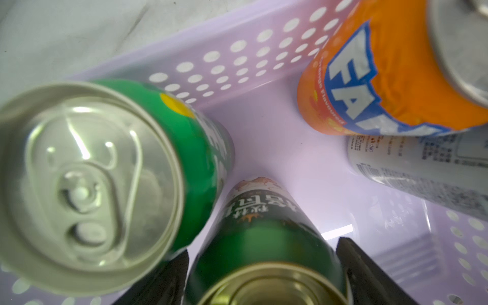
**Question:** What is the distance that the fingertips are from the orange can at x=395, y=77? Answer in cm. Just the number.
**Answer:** 9.5

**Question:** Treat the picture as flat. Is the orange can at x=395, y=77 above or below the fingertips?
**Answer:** above

